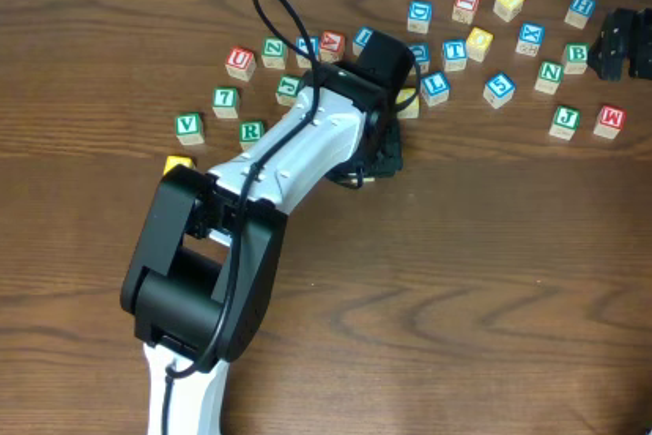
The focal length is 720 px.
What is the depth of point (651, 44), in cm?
68.0
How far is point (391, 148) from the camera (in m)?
0.84
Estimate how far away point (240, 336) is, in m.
0.52
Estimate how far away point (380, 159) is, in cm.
84.3
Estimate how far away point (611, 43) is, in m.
0.69
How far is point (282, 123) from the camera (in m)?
0.59
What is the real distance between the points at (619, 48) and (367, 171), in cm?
30.7
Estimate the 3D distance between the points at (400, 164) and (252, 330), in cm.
34.8
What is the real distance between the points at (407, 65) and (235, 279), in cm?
35.7
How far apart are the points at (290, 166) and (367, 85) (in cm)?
15.6
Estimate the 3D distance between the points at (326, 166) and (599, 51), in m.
0.33
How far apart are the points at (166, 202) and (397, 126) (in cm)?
39.7
